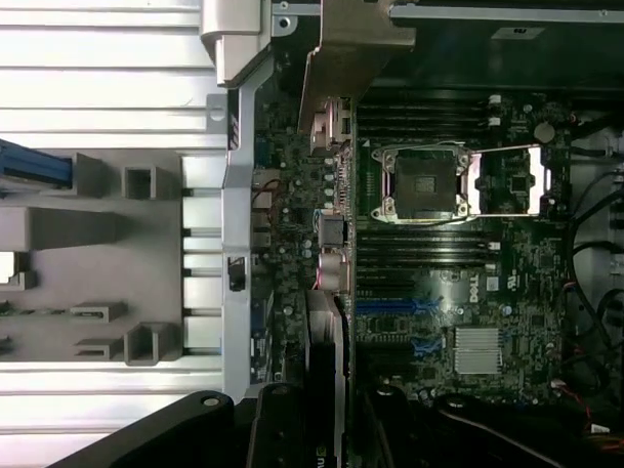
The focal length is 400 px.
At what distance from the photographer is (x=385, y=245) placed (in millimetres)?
385

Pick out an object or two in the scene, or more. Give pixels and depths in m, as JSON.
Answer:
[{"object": "gpu", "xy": [328, 345], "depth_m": 0.122}, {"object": "CPU socket", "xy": [425, 182], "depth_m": 0.384}]

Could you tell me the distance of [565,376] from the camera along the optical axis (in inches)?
15.55

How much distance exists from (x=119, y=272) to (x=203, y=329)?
10.0 centimetres

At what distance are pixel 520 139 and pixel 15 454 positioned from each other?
592 millimetres

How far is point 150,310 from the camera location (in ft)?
1.300

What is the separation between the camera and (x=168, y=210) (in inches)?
15.57

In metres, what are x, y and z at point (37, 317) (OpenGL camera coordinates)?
(-0.261, -0.080, -0.376)

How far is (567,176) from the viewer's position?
1.284ft

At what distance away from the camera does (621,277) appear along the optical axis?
405 mm

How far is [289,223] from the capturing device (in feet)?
1.248

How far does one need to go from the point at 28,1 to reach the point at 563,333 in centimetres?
61.5

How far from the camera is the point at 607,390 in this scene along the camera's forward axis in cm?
37.9

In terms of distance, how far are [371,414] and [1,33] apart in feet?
1.622

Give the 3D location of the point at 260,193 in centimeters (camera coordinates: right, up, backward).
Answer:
(-4.5, 3.6, -35.3)
